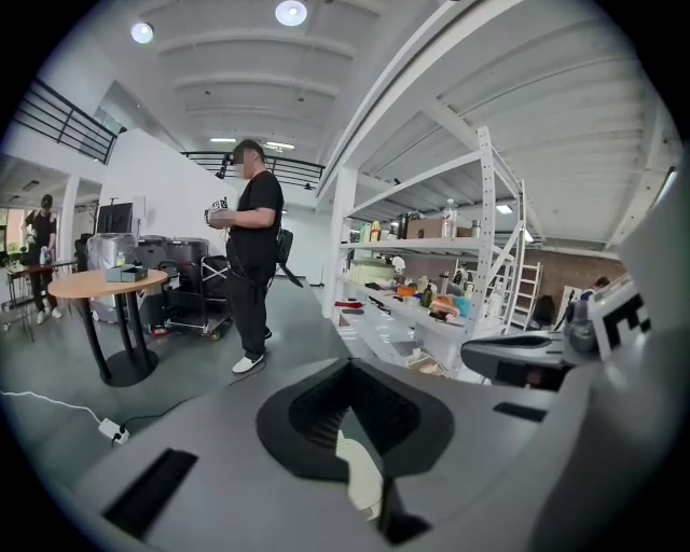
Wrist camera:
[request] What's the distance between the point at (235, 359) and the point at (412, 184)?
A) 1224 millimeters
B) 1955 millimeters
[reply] B)
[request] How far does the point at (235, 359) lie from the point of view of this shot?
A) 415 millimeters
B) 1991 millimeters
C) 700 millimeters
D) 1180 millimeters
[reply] D)
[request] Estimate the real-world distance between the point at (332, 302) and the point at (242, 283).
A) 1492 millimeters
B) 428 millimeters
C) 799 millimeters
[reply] A)
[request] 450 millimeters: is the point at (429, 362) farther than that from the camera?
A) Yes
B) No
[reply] A)
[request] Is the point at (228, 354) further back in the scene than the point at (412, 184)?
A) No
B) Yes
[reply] B)
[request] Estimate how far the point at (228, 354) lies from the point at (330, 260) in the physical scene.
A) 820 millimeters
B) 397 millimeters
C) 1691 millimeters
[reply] C)
